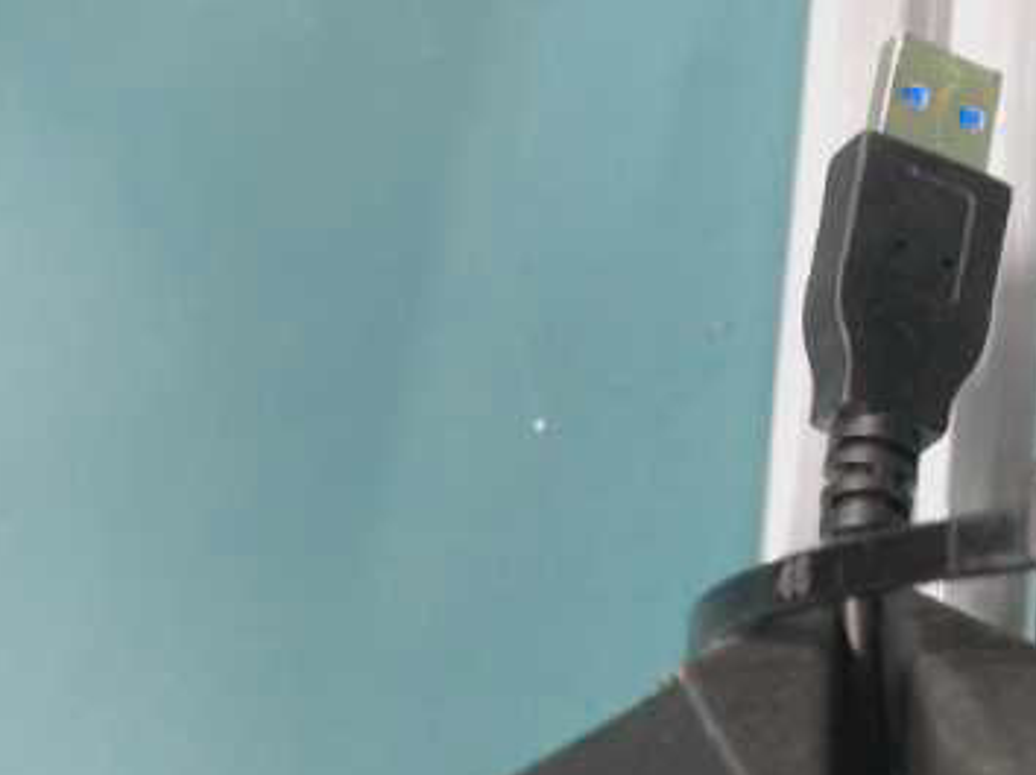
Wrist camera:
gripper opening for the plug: 1.6 centimetres
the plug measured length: 4.4 centimetres
